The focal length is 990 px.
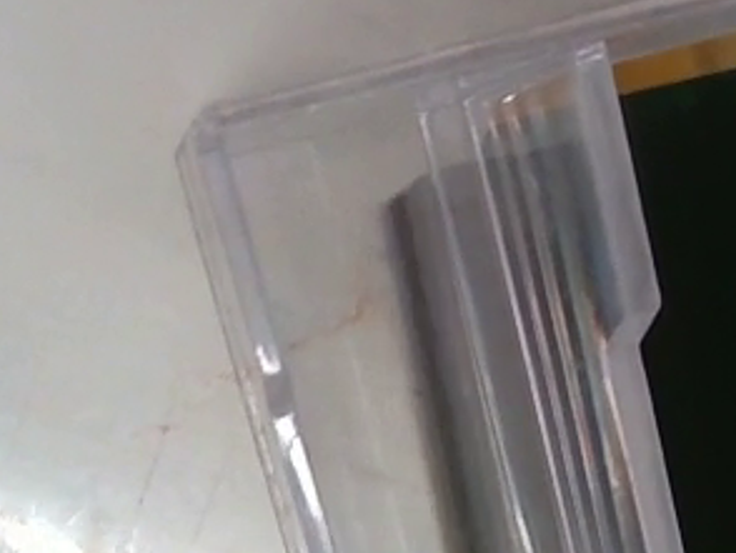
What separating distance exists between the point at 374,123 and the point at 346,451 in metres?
0.045

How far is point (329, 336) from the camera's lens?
134 mm

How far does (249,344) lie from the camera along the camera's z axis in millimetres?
136

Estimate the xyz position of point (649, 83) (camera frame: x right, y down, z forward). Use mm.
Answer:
(28, -19, 95)

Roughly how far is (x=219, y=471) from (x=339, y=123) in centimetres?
5.1

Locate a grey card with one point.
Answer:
(424, 391)

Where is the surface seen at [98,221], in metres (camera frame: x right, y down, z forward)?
(-0.035, -0.007, 0.136)

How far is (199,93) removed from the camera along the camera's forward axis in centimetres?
13.1

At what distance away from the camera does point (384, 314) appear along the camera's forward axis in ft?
0.433

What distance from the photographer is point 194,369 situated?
13.7 centimetres

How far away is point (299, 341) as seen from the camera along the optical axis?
0.441ft

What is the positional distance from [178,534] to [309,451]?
0.89 inches

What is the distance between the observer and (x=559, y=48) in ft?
0.402

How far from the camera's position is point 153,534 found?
0.468 feet

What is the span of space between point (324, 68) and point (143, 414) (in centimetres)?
5.3
